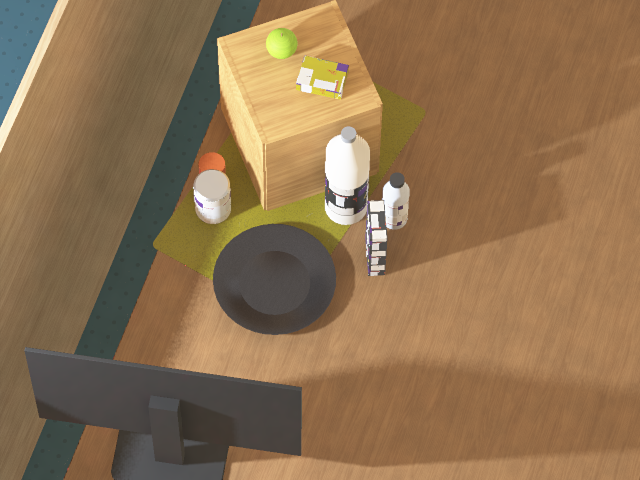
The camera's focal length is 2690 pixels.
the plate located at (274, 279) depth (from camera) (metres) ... 5.49
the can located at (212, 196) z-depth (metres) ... 5.45
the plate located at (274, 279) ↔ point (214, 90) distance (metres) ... 1.29
